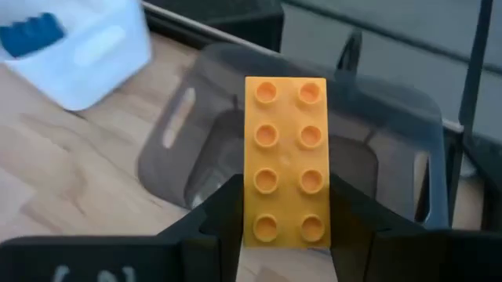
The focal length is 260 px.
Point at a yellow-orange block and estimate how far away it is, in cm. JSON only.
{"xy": [286, 160], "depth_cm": 9.5}
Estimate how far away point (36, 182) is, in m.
0.241
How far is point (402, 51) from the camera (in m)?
1.574
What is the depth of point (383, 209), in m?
0.072
